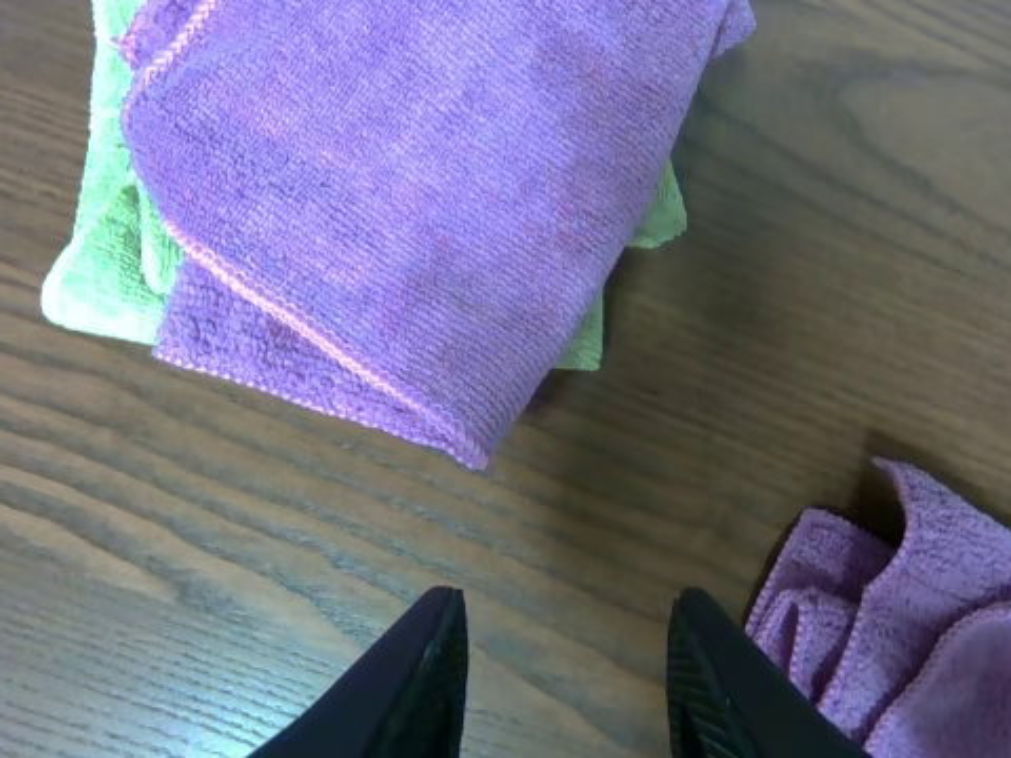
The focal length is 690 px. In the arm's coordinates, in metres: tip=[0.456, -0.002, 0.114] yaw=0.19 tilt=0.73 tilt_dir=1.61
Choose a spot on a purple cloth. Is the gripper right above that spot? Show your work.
Purple cloth: pixel (390, 146)
Where the gripper would land: (505, 588)
Offset right in the image ≈ -0.036 m
Offset up in the image ≈ 0.106 m
Image right, in the arm's axes = (cos(yaw), sin(yaw)) = (cos(0.19), sin(0.19)) = (0.982, 0.189)
Image up, in the arm's axes = (-sin(yaw), cos(yaw)) = (-0.189, 0.982)
Move = offset right × image right + offset up × image up = -0.036 × (0.982, 0.189) + 0.106 × (-0.189, 0.982) = (-0.055, 0.097) m
Target = tip + move = (0.456, -0.002) + (-0.055, 0.097) = (0.401, 0.095) m
Length of the move = √((-0.055)² + 0.097²) = 0.112 m
Lined up (within 0.02 m)? 0.112 ≥ 0.02, so no
